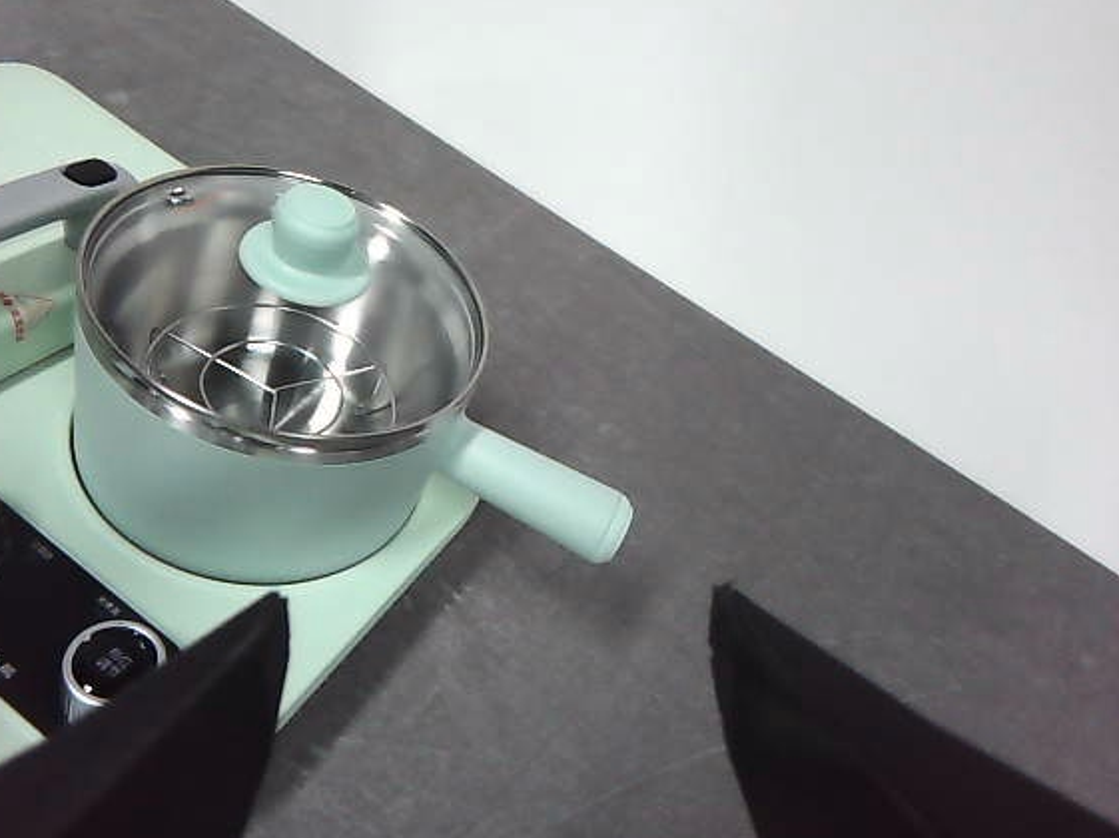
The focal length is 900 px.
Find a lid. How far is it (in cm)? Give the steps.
Pixel: (258, 256)
Edge pixels: (79, 292), (484, 333)
Apparent size = √((484 - 79)² + (333 - 292)²) = 407 px
Physical size ≈ 15.4 cm
Distance = focal length × physical size / apparent size = 900 × 15.4 / 407 = 34.1 cm
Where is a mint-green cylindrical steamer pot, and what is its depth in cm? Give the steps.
Pixel: (304, 362)
Edge pixels: (334, 183), (358, 562)
Apparent size = √((358 - 334)² + (562 - 183)²) = 380 px
Physical size ≈ 15.3 cm
Distance = focal length × physical size / apparent size = 900 × 15.3 / 380 = 36.2 cm
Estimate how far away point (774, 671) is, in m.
0.096
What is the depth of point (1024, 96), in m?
0.557
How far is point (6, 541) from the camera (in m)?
0.335
